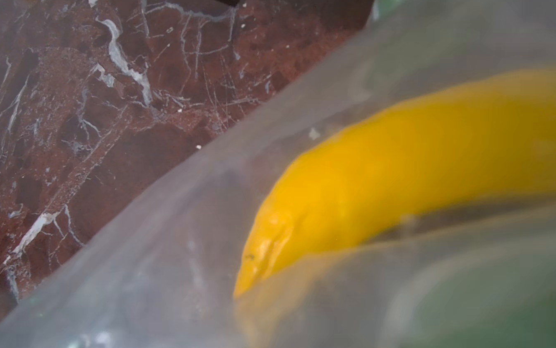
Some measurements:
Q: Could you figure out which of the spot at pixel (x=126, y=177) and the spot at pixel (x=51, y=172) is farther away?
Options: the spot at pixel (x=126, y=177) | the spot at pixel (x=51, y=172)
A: the spot at pixel (x=51, y=172)
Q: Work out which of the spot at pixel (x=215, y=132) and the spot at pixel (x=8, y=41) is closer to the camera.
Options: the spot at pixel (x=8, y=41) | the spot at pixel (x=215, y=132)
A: the spot at pixel (x=215, y=132)
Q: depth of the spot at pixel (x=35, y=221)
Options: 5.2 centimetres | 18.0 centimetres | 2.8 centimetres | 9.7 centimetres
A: 18.0 centimetres
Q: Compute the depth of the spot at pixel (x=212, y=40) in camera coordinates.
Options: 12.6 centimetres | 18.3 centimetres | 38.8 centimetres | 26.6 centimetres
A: 18.3 centimetres
